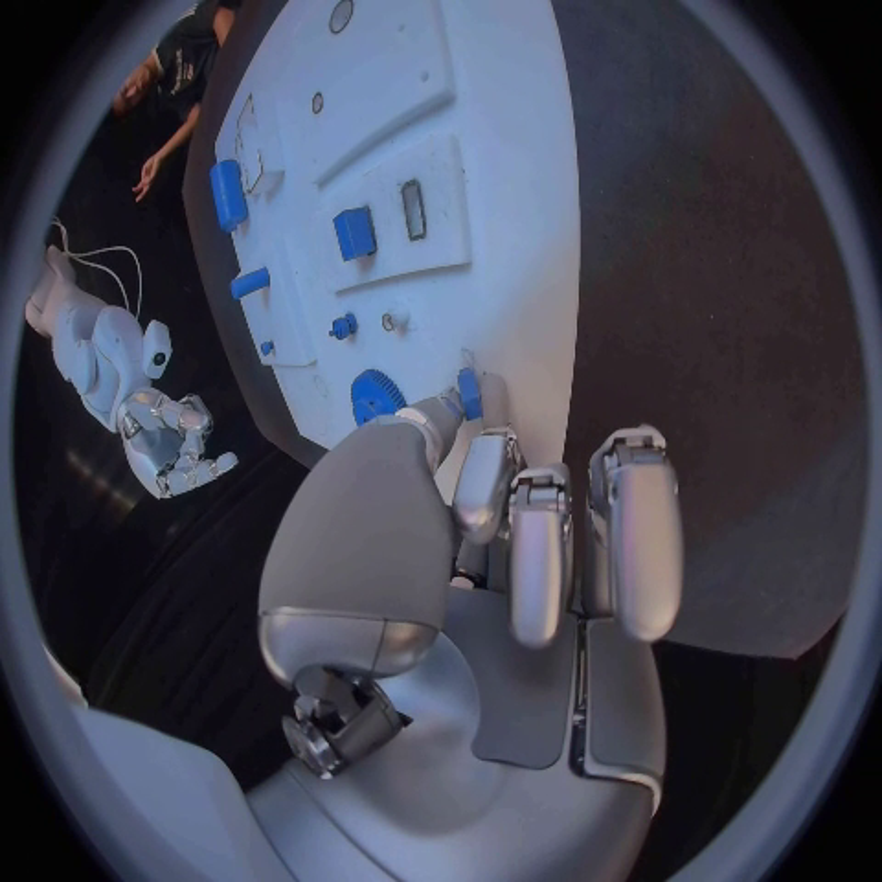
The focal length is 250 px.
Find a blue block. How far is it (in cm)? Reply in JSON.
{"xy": [353, 228], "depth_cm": 11.4}
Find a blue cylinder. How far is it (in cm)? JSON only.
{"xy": [248, 283], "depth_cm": 17.6}
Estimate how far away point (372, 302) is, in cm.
16.3
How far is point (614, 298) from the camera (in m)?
0.092
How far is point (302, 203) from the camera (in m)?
0.144
